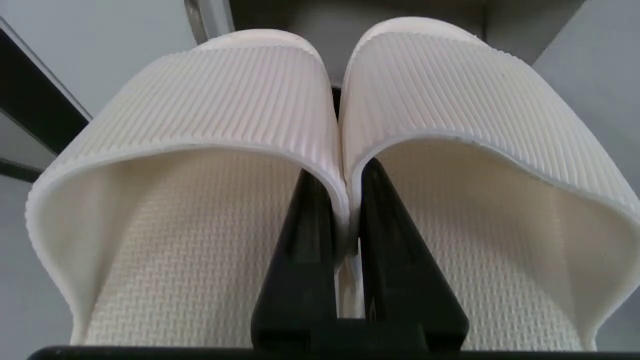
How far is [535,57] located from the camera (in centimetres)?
48.8

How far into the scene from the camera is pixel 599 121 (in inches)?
21.95

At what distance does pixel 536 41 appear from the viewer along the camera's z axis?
1.538 ft
